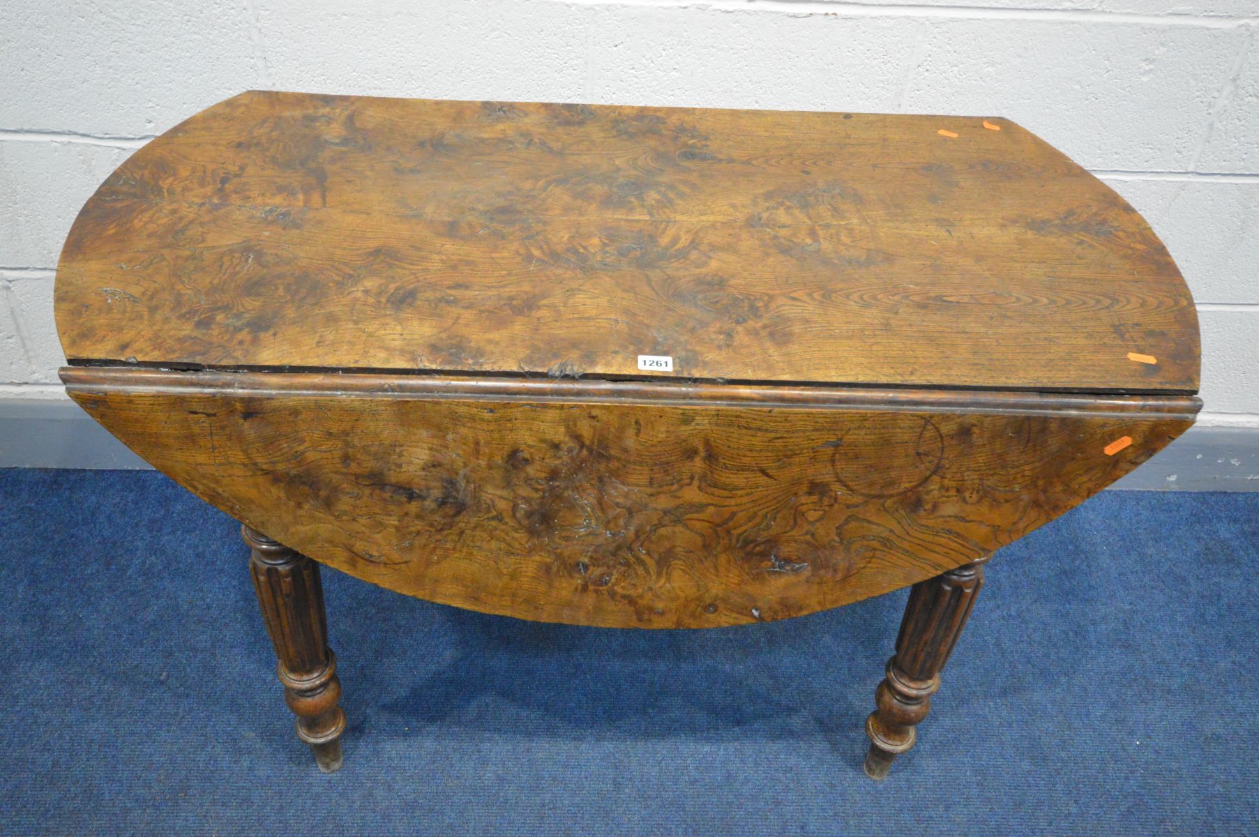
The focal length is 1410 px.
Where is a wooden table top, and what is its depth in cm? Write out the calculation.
Position in the image: (621, 251)
Edge pixels: (74, 233), (1176, 268)
Apparent span = sqrt((1176 - 74)**2 + (268 - 233)**2) = 1103 px
True span ~ 119.0 cm
Depth = focal length * true span / apparent span = 1410 * 119.0 / 1103 = 152.1 cm
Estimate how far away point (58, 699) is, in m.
1.81
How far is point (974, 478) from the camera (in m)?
1.44
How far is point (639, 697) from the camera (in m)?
1.86
